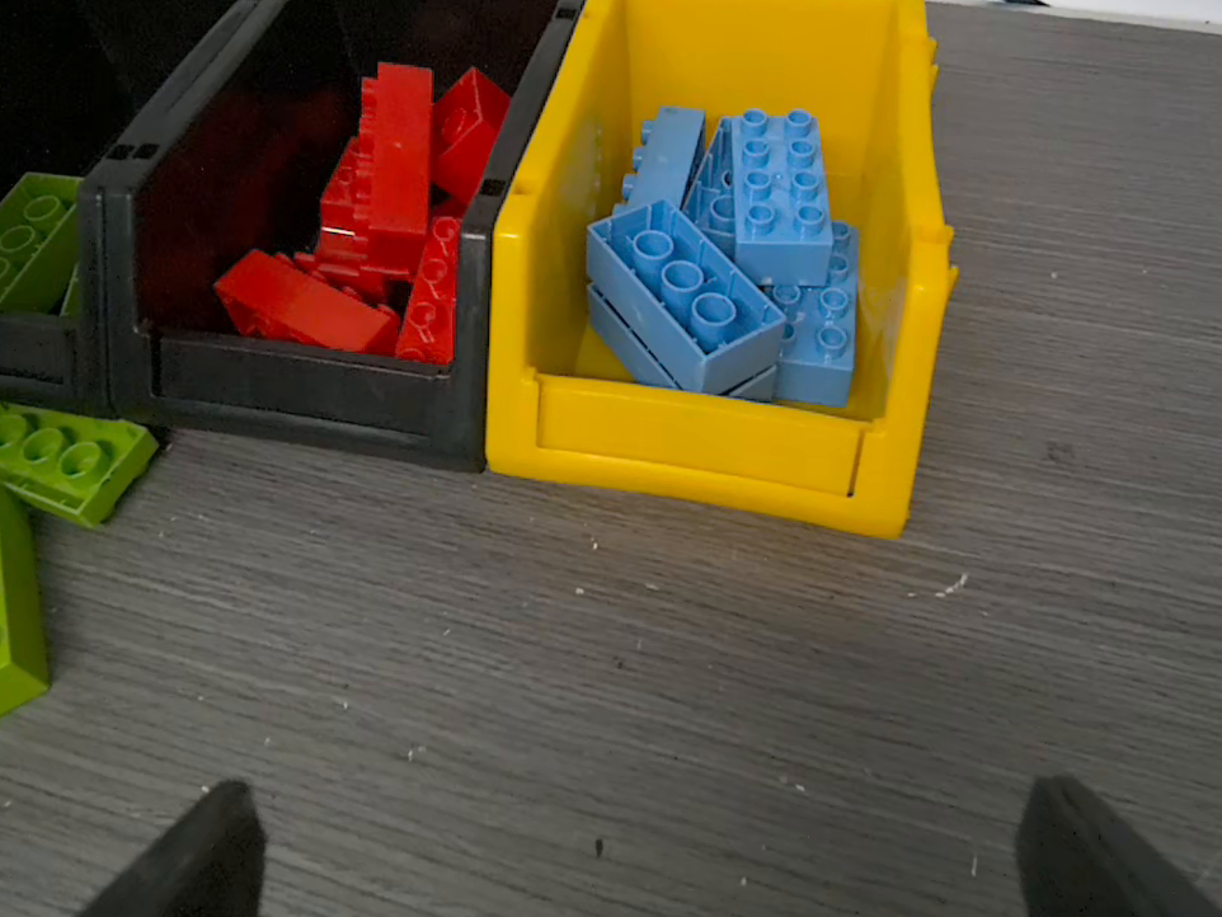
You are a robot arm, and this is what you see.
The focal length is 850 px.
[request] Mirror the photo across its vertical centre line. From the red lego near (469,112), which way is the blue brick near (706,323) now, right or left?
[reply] left
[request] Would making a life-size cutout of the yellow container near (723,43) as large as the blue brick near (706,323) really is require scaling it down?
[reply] yes
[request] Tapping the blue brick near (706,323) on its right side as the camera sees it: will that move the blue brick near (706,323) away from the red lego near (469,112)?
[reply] no
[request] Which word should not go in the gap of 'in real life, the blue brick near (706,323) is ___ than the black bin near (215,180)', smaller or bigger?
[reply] bigger
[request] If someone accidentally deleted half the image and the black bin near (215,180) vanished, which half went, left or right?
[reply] left
